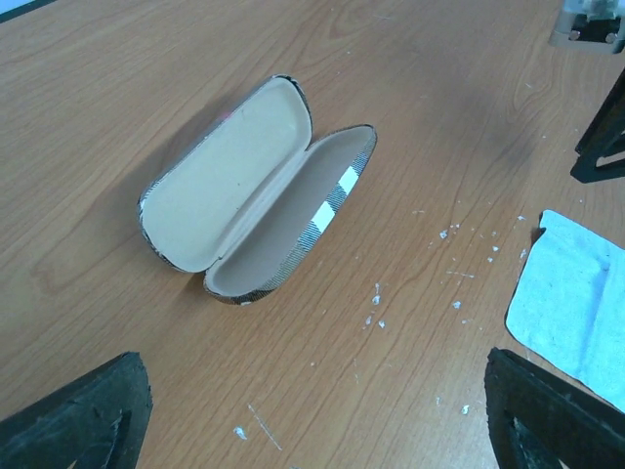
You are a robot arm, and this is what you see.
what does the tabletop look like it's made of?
It looks like wood or a wood-grain laminate.
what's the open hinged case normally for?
storing eyeglasses
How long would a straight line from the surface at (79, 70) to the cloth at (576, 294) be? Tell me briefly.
About 0.425m.
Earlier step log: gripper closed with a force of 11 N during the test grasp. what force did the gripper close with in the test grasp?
11 N
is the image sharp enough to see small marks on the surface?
Yes, it's sharp enough to make out small scratches and chips.
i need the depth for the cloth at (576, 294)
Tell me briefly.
About 0.292m.
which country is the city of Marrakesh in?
Morocco
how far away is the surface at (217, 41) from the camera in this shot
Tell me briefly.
It's 0.346m away.
